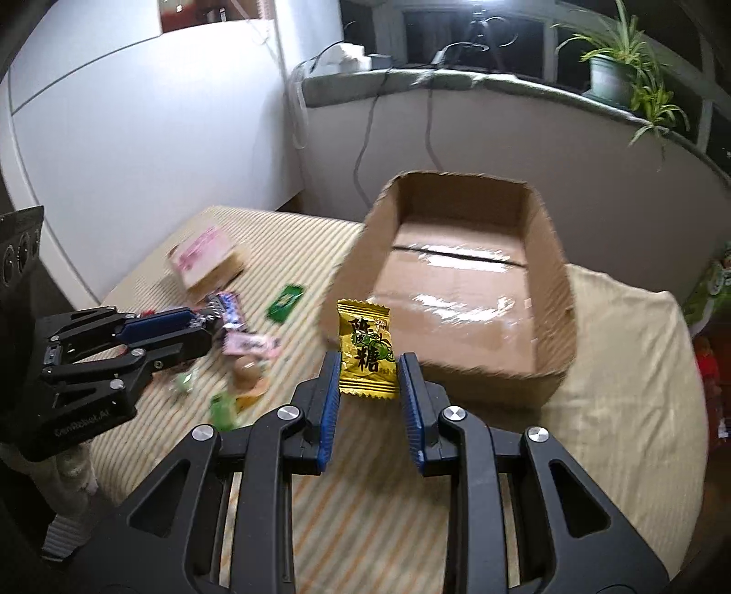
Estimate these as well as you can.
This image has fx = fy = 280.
Question: depth check: the spot at pixel [137, 305] vs the spot at pixel [328, 527], which is farther
Answer: spot at pixel [137, 305]

Question: Between the spot at pixel [544, 486] and the yellow candy packet at [366, 352], what's the distance? I need it in mm. Just the number.
Answer: 91

Question: Who's farther from the camera here, the yellow candy packet at [366, 352] or the spot at pixel [277, 359]?
Answer: spot at pixel [277, 359]

